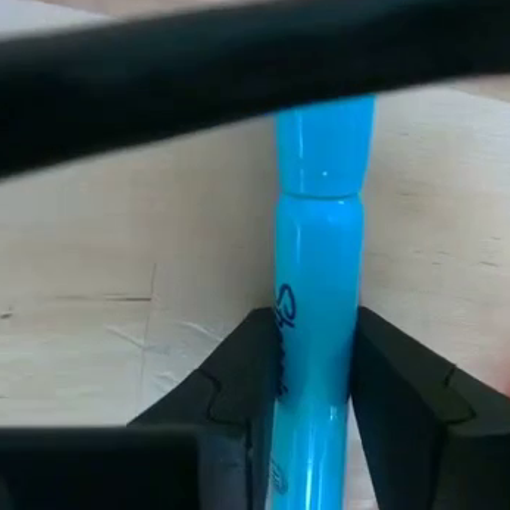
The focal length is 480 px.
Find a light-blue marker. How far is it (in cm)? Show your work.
Position in the image: (321, 202)
Edge pixels: (275, 302), (358, 304)
Size in pixels = sqrt((358 - 275)^2 + (304 - 302)^2) = 83 px
Actual size ≈ 1.5 cm
Distance from the camera = focal length * actual size / size in pixels = 480 * 1.5 / 83 = 8.7 cm
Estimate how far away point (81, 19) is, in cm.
7.6
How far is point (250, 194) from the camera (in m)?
0.086
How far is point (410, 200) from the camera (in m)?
0.090
